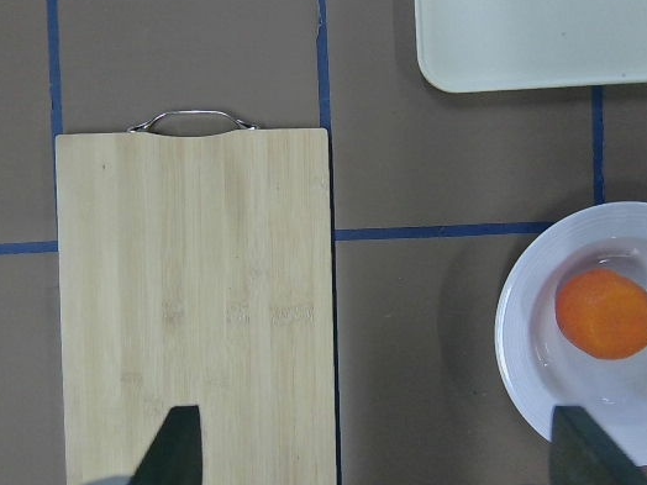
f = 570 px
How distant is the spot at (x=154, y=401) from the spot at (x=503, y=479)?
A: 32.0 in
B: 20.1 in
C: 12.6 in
C: 12.6 in

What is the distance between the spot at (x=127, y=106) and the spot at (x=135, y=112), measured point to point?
0.3 in

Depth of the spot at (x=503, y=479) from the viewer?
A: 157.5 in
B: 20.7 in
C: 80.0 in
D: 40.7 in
B: 20.7 in

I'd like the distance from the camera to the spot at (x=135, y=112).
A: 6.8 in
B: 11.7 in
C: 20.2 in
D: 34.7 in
C: 20.2 in

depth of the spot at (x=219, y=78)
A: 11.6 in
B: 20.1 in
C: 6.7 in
B: 20.1 in

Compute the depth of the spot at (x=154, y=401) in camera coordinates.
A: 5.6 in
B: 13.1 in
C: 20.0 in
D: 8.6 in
C: 20.0 in

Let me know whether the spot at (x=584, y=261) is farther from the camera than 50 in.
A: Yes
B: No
B: No

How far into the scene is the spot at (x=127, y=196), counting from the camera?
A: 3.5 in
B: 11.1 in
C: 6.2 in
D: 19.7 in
D: 19.7 in

